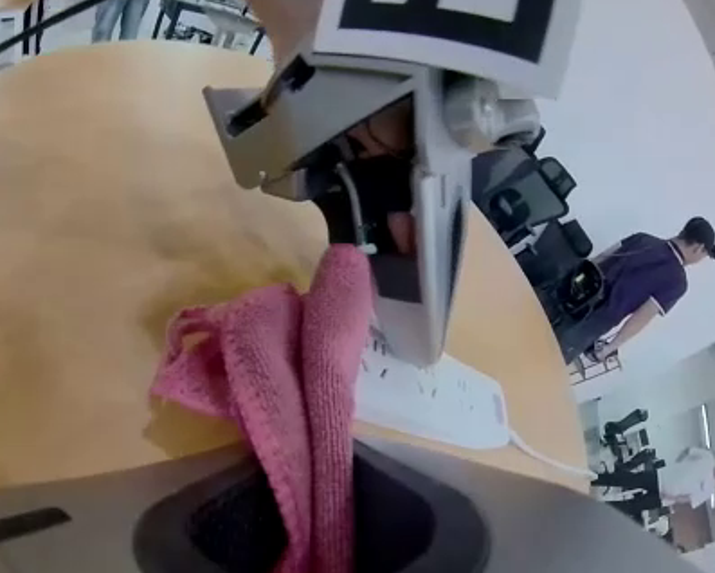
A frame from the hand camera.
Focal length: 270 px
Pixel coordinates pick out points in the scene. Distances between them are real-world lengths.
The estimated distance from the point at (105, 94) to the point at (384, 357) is 30.8 centimeters.
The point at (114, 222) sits 11.2 centimeters from the camera.
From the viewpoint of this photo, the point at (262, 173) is 11.1 centimeters away.
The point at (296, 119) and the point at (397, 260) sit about 5.8 centimeters from each other.
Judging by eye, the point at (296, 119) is 7.9 centimeters from the camera.
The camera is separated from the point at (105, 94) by 14.5 centimeters.
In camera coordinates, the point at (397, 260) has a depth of 9.8 centimeters.
